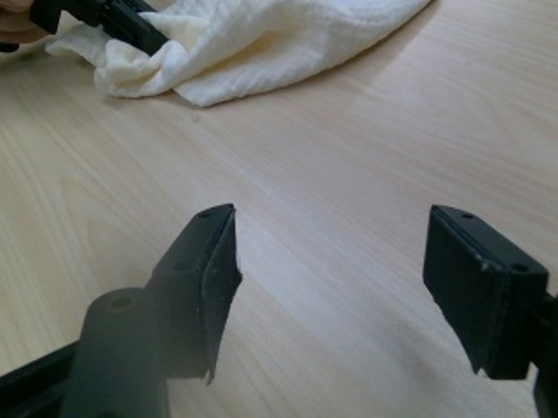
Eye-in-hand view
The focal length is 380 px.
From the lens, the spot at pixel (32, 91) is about 11.3in away.
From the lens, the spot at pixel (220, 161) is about 7.8in away.
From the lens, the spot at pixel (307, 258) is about 6.2in away.
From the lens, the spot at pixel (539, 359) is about 2.6in away.
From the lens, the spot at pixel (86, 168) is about 8.6in away.
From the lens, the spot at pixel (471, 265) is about 2.9in away.
